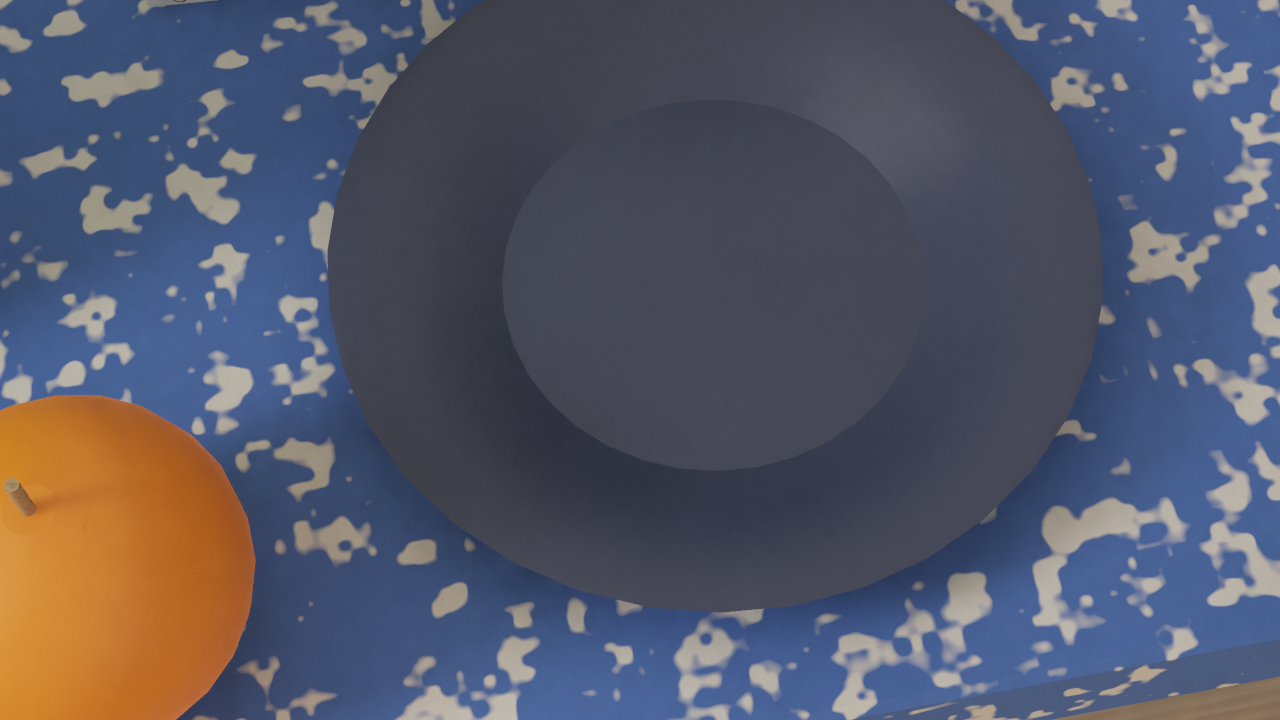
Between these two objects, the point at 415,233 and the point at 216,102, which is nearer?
the point at 415,233

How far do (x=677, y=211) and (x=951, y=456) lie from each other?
0.078m

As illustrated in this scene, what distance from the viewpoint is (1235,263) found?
17.18 inches

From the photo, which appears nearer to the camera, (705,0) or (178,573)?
(178,573)

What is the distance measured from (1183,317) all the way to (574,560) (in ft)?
0.439

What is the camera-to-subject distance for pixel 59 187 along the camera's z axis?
450 millimetres

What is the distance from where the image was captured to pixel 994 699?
1.324 ft

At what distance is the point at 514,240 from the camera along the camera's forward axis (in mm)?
438

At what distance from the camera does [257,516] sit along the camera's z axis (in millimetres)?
416

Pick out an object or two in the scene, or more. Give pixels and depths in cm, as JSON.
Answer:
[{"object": "plate", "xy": [715, 288], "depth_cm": 43.2}]

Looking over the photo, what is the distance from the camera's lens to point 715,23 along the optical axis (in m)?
0.452

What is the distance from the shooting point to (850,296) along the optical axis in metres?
0.430

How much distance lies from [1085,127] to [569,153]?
10.8 centimetres

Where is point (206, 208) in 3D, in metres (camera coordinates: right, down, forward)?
(-0.090, -0.031, 0.447)

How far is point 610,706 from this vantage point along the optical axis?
1.305ft

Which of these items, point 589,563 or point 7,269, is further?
point 7,269

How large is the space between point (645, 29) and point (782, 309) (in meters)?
0.068

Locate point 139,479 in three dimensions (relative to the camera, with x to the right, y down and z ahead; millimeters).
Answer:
(-84, 20, 361)
